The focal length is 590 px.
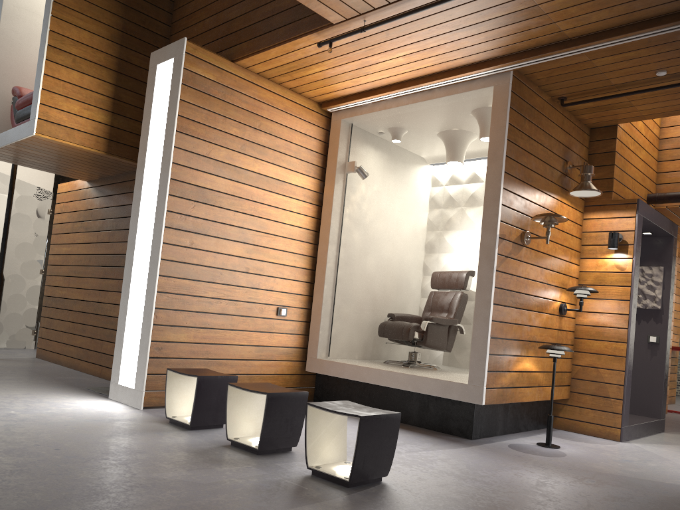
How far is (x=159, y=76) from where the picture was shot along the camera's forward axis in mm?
5125

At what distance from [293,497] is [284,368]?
9.80ft

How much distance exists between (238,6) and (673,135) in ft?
16.5

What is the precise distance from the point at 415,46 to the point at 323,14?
796 mm

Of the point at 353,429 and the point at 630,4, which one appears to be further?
the point at 353,429

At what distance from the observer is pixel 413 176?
6.96 m

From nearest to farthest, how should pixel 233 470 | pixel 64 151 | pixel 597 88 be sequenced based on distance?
pixel 233 470 < pixel 597 88 < pixel 64 151

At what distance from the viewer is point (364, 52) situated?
4.80m

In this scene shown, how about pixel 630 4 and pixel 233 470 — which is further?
pixel 630 4

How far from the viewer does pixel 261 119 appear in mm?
5506

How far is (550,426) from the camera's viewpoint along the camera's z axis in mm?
4903

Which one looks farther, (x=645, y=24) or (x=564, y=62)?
(x=564, y=62)

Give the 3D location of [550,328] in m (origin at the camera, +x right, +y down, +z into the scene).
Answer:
(1.98, 0.41, 5.52)

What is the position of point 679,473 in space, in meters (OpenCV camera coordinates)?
(2.49, 1.39, 4.33)

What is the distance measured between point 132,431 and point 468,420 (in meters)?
2.64

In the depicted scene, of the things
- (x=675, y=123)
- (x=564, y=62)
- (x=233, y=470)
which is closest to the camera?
(x=233, y=470)

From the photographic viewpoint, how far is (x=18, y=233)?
26.2 feet

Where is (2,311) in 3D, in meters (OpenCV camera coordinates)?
(-4.49, 0.36, 7.83)

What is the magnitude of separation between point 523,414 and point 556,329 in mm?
862

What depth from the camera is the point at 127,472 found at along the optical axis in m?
2.98

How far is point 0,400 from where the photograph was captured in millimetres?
4532

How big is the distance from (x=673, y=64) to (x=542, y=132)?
1096mm

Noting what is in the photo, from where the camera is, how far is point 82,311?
22.4 feet
